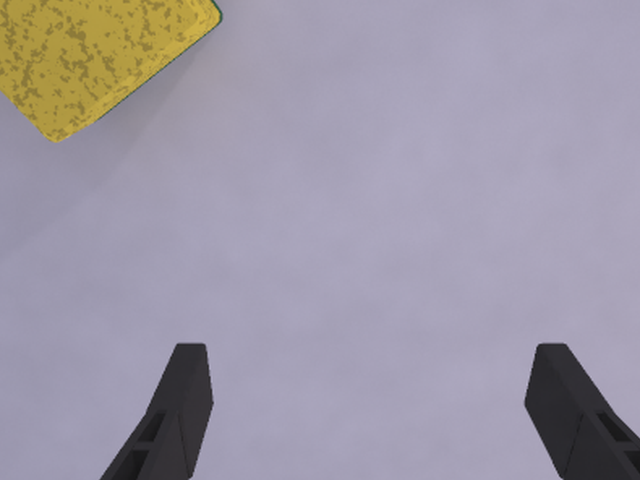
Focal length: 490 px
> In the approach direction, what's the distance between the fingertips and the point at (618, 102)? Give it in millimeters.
Estimated 105 mm.
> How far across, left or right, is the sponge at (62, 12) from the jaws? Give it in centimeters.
Estimate: 8.4 cm left.
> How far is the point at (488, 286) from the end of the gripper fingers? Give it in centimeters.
roughly 12.8 cm
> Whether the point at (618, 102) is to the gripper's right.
yes
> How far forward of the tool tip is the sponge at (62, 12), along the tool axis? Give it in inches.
About 2.4 in, forward only.
